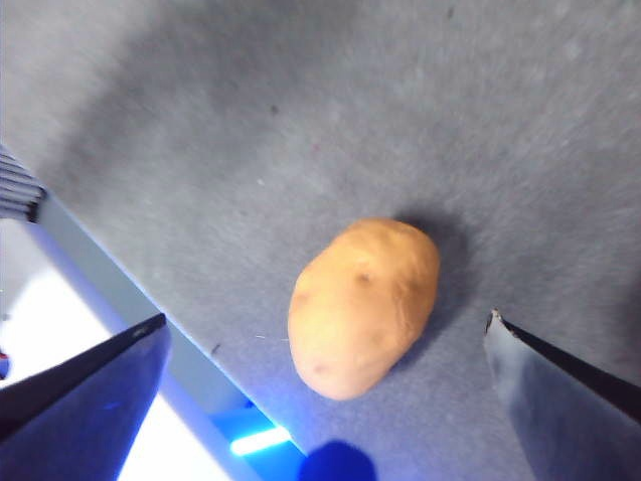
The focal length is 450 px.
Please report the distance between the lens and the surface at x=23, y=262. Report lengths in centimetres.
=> 36.8 centimetres
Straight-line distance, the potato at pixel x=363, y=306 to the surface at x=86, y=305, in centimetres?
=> 23.5 centimetres
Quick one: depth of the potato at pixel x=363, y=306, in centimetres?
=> 19.6 centimetres
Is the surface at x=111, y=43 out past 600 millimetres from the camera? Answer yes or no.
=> No
